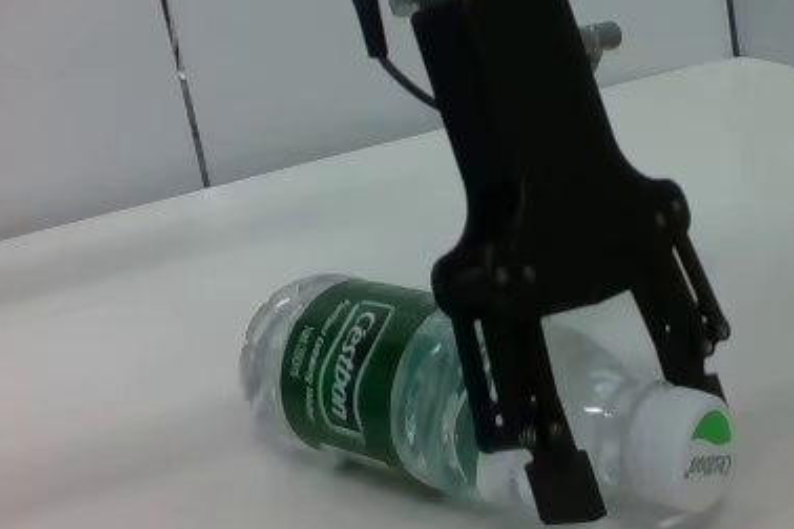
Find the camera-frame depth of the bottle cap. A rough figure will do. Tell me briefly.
Its depth is about 35 cm.

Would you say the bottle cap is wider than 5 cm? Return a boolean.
false

